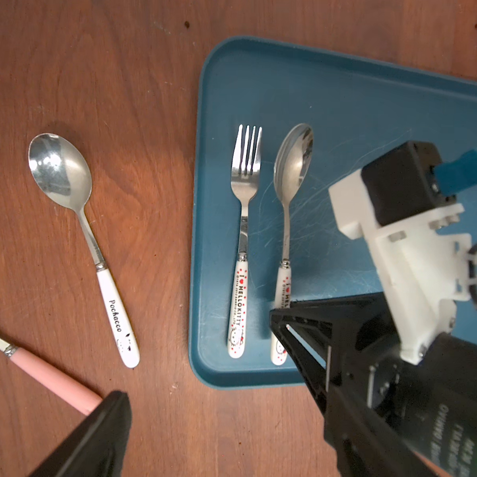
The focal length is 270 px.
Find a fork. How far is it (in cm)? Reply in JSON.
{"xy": [247, 158], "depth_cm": 21.4}
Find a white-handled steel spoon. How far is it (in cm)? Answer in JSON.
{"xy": [59, 167], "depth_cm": 17.7}
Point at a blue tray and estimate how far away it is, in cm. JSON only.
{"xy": [369, 105], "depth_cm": 23.4}
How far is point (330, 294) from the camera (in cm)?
25.4
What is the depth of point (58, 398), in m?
0.22
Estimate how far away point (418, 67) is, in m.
0.24
